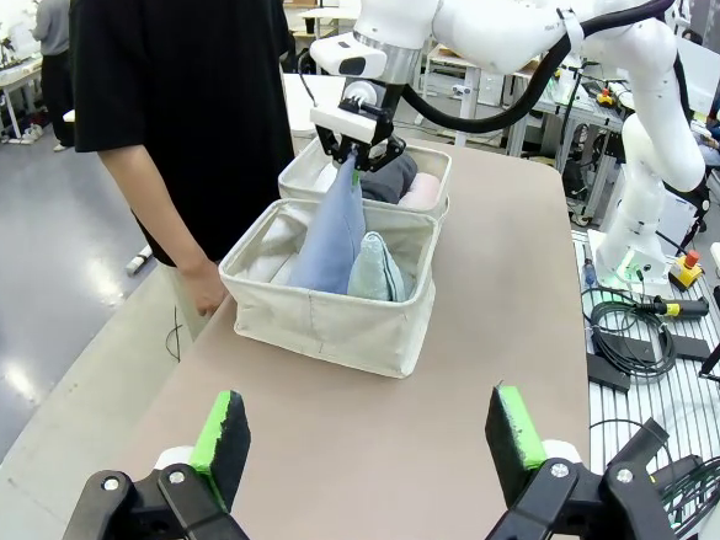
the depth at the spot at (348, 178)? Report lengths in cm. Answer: Roughly 62 centimetres.
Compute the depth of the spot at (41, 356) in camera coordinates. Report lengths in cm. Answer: I'd say 165 centimetres.
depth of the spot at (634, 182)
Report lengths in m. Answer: 0.90 metres, roughly.
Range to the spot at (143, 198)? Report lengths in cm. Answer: I'd estimate 68 centimetres.
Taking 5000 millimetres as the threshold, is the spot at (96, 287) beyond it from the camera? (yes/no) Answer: No
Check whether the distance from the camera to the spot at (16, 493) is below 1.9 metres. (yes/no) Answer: Yes
